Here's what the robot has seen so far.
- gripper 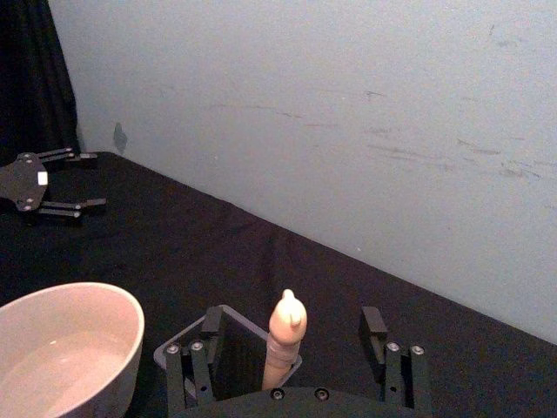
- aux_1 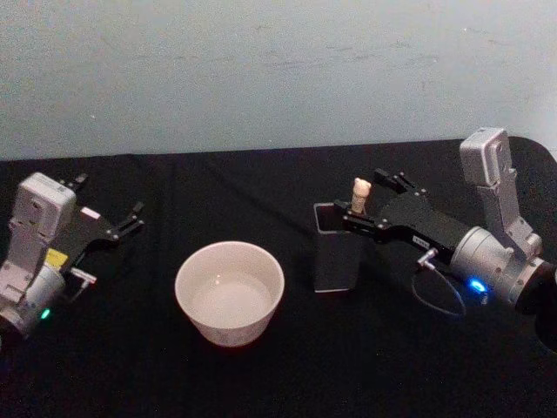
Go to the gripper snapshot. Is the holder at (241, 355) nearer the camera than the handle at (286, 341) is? no
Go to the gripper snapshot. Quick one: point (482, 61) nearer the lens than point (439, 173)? yes
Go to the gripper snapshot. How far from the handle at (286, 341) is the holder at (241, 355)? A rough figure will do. 65 millimeters
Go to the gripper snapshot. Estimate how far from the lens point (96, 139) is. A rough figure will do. 873 millimeters
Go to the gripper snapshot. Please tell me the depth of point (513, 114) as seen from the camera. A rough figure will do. 310 millimeters
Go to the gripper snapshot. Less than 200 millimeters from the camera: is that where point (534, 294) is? no
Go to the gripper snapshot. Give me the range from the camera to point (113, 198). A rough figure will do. 621 millimeters
